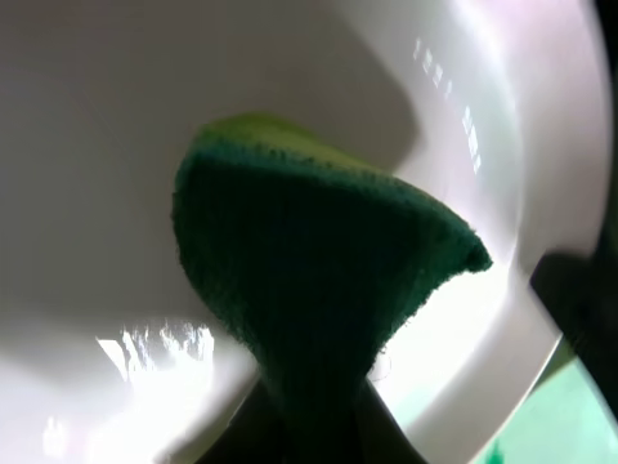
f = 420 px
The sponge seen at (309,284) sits 2.7in from the camera.
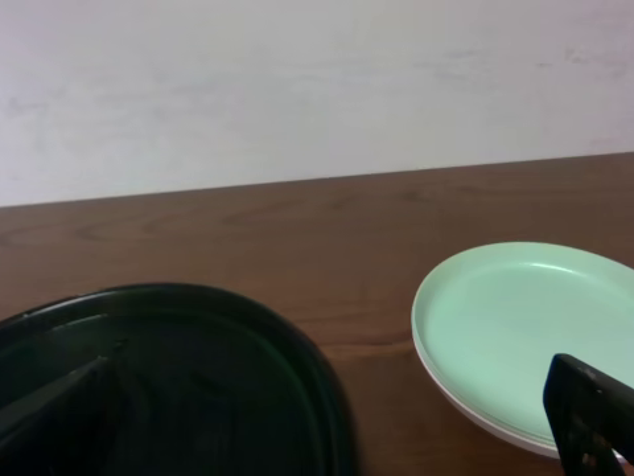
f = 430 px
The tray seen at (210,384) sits 12.3in from the camera.
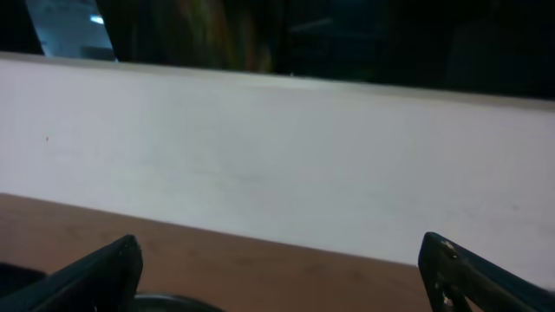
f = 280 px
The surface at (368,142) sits 23.0in from the camera.
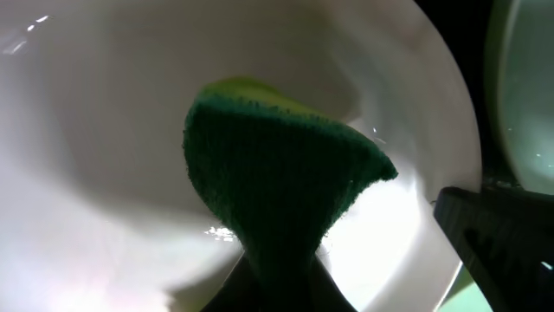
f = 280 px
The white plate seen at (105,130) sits 3.4in from the camera.
